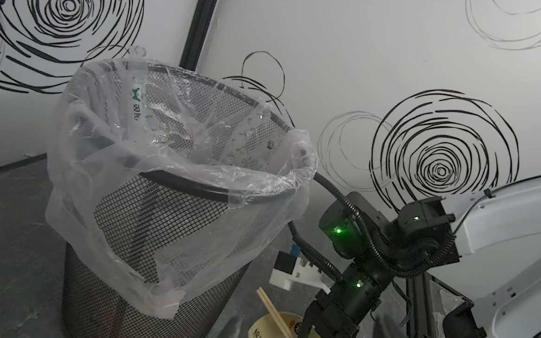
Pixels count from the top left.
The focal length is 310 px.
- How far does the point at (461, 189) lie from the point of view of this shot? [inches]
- ~26.6 inches
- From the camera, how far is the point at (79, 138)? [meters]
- ~0.234 meters
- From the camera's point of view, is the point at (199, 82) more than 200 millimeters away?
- yes
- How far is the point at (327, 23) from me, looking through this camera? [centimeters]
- ~68.0 centimeters
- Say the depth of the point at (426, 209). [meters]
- ~0.400 meters
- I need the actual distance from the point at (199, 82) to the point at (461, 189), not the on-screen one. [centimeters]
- ~61.3 centimeters
